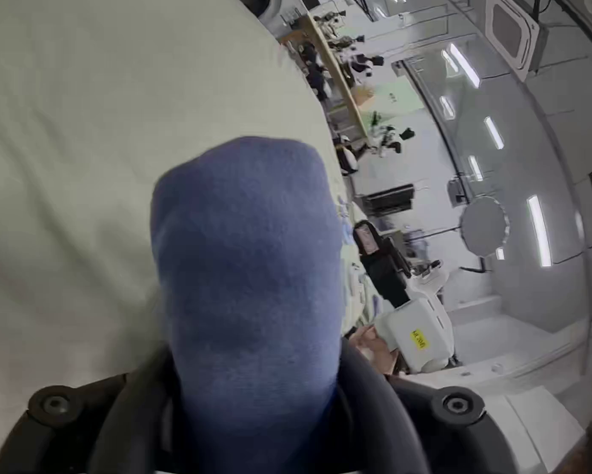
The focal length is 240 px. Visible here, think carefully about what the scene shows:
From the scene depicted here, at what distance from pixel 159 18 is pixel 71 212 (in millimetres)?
331

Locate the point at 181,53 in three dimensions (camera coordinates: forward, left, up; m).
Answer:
(0.267, 0.166, 0.280)

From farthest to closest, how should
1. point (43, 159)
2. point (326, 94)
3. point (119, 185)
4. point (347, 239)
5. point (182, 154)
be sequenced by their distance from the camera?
point (326, 94) > point (347, 239) > point (182, 154) > point (119, 185) > point (43, 159)

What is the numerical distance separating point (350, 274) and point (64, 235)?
33.22 inches

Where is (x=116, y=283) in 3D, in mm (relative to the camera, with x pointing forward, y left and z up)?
(165, 148, -45)

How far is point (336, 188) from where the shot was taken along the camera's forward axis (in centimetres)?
100.8

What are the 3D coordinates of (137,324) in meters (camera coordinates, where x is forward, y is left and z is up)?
(0.177, 0.136, -0.084)

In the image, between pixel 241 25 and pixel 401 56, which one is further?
pixel 401 56

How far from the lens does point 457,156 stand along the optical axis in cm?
609.3

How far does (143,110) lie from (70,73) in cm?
9.4

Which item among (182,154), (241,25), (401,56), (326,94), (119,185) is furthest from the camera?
(401,56)

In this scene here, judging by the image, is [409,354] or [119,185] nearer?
[119,185]

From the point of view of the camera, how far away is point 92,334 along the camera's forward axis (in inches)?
5.37

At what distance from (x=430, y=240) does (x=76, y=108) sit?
23.703ft

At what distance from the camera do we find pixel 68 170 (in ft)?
0.425

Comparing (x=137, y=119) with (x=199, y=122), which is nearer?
(x=137, y=119)

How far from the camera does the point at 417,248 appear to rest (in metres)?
6.306

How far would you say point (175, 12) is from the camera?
0.256 m

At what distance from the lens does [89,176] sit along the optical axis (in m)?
0.148

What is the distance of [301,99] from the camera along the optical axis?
0.835m

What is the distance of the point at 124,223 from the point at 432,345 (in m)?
0.376

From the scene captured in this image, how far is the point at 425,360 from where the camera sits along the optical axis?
0.889 ft

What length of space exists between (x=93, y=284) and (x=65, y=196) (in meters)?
0.075
